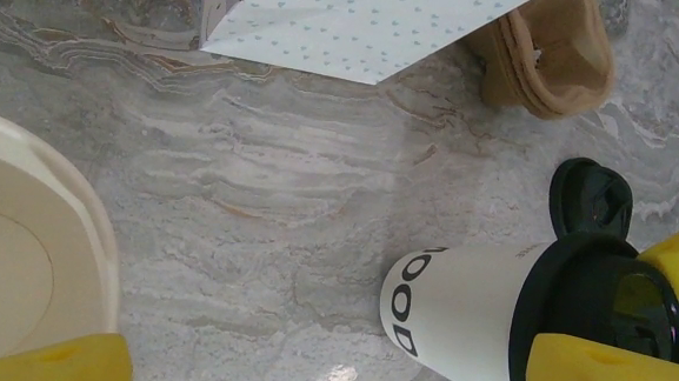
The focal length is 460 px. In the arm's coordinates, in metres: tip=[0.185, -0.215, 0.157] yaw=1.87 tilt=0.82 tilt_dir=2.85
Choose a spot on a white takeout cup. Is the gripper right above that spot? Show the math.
White takeout cup: at (477, 318)
Where the gripper would land: (170, 317)
Gap right in the image ≈ 0.109 m
Gap up in the image ≈ 0.000 m
Image right, in the arm's axes = (cos(yaw), sin(yaw)) = (cos(1.87), sin(1.87)) = (-0.295, 0.956)
Image up, in the arm's axes = (-sin(yaw), cos(yaw)) = (-0.956, -0.295)
Move = gap right * image right + gap up * image up = 0.109 * (-0.295, 0.956) + 0.000 * (-0.956, -0.295) = (-0.032, 0.104) m
New position = tip + move = (0.185, -0.215) + (-0.032, 0.104) = (0.153, -0.111) m
Length of the move = sqrt((-0.032)^2 + 0.104^2) = 0.109 m
Lined up (within 0.02 m)? 0.109 >= 0.02, so no
